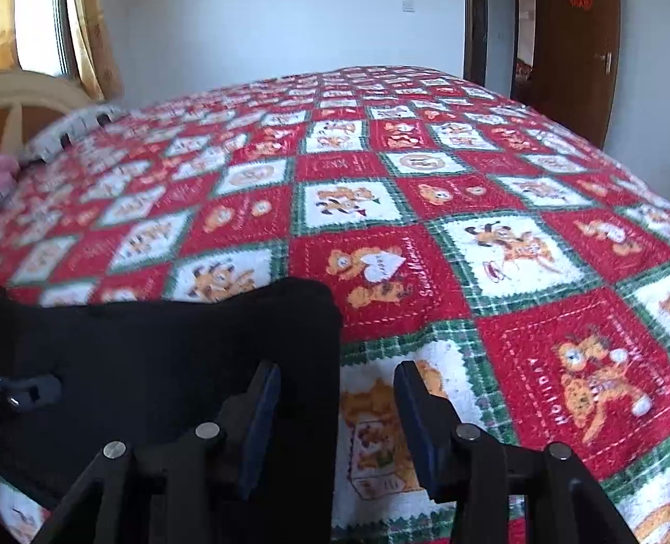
### Estimate the true distance between the point at (116, 408) and the point at (536, 271).
234 millimetres

### What is the direct line distance between the point at (351, 20) and the point at (451, 50)?
755 millimetres

### Depth estimate for the point at (116, 408), please.
118 millimetres

### Estimate how far from the lens the point at (536, 271) is.
161 millimetres

